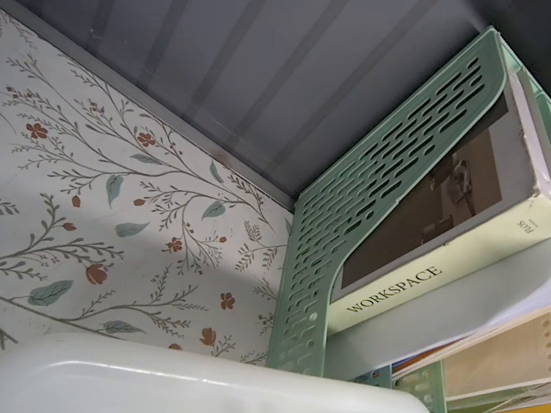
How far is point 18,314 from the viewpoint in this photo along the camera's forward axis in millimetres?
287

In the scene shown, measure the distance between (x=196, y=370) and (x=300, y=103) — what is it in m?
0.305

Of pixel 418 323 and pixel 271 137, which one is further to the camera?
pixel 271 137

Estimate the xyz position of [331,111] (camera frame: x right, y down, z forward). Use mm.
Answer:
(63, -96, 439)

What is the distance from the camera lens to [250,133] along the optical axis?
48.6 centimetres

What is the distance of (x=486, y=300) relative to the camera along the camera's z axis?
0.245m

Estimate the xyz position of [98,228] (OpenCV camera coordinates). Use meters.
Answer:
(-0.148, 0.019, 0.349)

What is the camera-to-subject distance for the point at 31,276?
11.97 inches

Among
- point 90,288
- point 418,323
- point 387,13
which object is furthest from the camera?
point 387,13

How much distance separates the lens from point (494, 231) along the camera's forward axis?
0.770 ft

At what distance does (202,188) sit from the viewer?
0.430 m

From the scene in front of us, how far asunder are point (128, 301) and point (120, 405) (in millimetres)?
116

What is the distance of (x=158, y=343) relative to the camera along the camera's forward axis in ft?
1.080

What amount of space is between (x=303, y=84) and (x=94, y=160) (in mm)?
214

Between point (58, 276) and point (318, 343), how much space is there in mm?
209

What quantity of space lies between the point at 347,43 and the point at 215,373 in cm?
30.5

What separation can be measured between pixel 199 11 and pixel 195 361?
31.5 centimetres

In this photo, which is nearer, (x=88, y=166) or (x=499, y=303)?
(x=499, y=303)

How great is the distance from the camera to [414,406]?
281 millimetres

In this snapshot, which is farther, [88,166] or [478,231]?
[88,166]

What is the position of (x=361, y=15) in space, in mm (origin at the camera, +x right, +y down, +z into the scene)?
(79, -159, 366)

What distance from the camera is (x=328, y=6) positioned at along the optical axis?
368mm

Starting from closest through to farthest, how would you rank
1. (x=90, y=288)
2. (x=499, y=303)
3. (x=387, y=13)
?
(x=499, y=303) → (x=90, y=288) → (x=387, y=13)
